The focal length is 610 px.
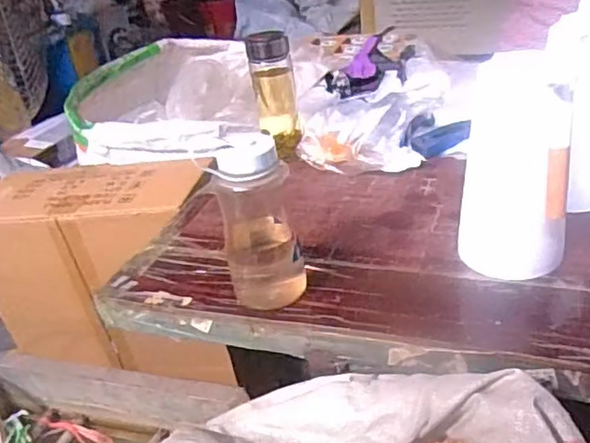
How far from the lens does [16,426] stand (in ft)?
2.894

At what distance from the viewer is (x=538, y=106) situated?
653 mm

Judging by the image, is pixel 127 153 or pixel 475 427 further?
pixel 127 153

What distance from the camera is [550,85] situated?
0.646 meters

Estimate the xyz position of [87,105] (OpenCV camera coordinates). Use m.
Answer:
(-0.453, -0.251, 1.403)

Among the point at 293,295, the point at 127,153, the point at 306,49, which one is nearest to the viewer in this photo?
the point at 293,295

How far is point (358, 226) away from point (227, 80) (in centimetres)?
73.2

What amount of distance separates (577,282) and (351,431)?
0.323 m

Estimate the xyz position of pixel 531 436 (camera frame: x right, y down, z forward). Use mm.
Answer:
(212, 192, 521)

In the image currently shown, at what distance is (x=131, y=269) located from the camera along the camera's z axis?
82.1 cm

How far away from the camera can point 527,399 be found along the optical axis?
0.545m

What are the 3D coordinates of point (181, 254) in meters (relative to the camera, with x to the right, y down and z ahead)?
(-0.150, 0.045, 0.825)

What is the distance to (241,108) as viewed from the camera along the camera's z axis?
150.1 centimetres

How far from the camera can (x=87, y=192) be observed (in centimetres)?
106.2

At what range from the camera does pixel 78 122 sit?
1267mm

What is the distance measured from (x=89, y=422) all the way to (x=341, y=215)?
0.475 m

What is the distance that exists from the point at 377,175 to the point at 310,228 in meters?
0.198

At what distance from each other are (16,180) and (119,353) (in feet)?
1.185

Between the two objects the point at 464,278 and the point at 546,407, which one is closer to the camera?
the point at 546,407

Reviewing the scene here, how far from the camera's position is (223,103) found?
1.470 metres

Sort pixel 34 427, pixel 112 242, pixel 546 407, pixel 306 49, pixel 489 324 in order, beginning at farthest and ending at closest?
pixel 306 49 > pixel 112 242 > pixel 34 427 > pixel 489 324 > pixel 546 407

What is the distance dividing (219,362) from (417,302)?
21.02 inches

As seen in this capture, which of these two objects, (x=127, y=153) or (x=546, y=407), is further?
(x=127, y=153)
